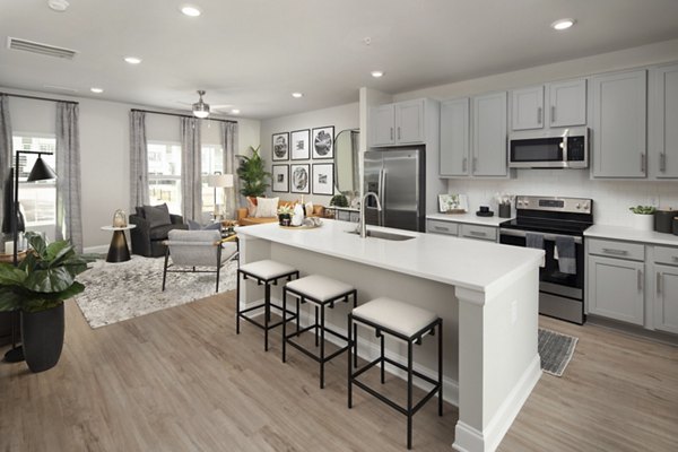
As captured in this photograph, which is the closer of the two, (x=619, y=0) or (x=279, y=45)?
(x=619, y=0)

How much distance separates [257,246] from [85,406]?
6.11ft

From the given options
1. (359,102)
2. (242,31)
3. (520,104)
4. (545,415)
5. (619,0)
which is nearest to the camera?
(545,415)

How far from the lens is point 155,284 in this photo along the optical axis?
486cm

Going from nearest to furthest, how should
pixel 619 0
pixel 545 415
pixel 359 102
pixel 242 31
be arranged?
pixel 545 415 < pixel 619 0 < pixel 242 31 < pixel 359 102

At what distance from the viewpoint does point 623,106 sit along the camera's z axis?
138 inches

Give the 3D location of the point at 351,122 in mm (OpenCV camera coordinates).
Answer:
(229, -1820, 6660)

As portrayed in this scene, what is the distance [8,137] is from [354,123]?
17.2ft

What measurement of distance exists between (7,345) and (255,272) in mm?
2196

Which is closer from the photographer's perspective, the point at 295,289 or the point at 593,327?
the point at 295,289

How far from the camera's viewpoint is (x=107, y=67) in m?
4.50

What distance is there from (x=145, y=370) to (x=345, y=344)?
153 centimetres

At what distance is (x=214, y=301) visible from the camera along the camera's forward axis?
4.27 meters

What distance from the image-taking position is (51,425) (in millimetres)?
2184

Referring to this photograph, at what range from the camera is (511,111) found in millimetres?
4230

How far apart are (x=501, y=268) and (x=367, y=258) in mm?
776

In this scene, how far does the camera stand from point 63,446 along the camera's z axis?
6.59 ft

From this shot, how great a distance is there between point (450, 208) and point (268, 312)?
296 centimetres

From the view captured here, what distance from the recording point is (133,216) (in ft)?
21.2

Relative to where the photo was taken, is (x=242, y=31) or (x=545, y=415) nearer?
(x=545, y=415)

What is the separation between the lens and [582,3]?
2803 mm

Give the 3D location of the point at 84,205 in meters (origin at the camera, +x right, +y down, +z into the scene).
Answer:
(-4.33, -0.36, 6.43)

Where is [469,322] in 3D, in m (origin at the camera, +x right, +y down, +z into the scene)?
(0.66, 0.49, 1.93)
